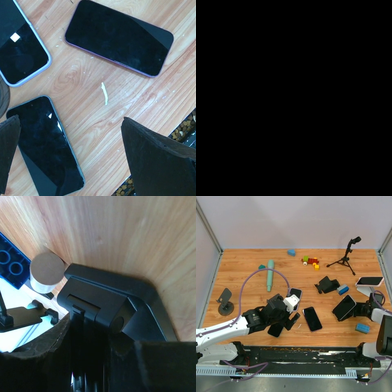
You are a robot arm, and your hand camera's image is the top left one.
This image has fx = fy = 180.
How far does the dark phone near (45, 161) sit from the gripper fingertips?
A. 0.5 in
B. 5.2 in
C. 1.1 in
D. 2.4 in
B.
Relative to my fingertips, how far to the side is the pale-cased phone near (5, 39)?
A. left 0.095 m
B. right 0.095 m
A.
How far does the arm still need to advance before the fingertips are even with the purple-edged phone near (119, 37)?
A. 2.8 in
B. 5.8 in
B.
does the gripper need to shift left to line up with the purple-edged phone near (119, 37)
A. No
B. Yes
A.
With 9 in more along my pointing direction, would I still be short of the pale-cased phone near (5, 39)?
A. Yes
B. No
B.
